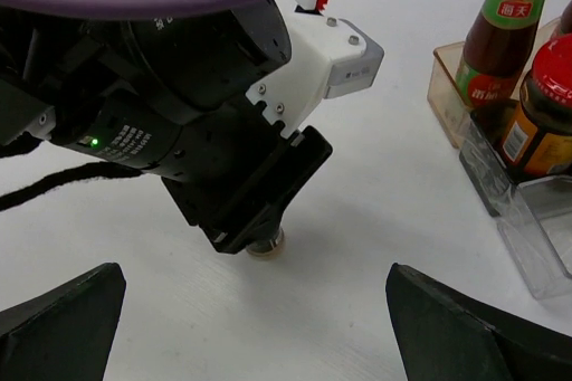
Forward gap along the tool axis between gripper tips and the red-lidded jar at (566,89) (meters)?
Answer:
0.167 meters
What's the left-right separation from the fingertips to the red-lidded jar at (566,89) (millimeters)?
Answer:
right by 206 millimeters
